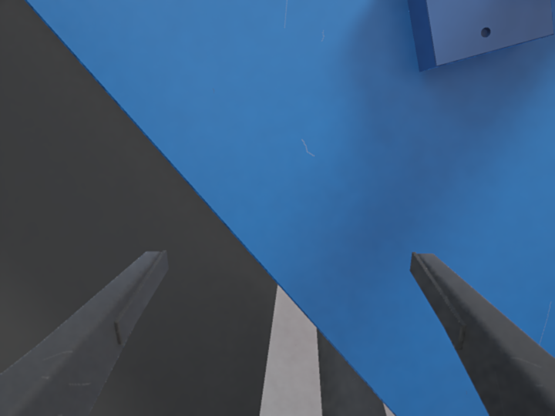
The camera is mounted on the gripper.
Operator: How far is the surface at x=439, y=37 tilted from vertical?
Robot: 90°.
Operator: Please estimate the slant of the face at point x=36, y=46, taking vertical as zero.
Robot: 0°.
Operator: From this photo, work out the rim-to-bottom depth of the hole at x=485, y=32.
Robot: 0.4 centimetres.
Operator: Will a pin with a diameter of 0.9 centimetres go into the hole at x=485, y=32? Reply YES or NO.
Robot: NO.
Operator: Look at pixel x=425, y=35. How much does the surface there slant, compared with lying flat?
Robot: 90°.
